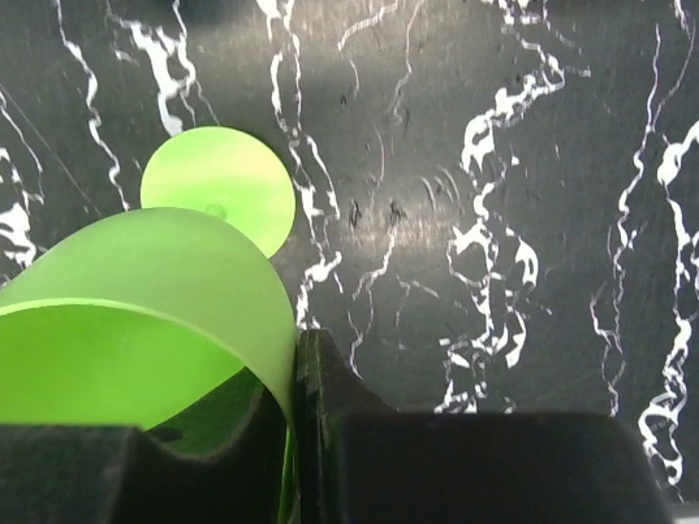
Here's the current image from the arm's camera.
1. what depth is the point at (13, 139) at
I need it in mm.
243 millimetres
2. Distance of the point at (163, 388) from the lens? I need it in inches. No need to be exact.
6 inches
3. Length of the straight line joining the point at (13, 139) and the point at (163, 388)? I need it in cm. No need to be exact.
17 centimetres
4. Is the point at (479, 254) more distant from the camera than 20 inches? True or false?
false
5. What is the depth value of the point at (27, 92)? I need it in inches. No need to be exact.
9 inches
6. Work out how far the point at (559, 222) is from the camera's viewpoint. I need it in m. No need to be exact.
0.29 metres
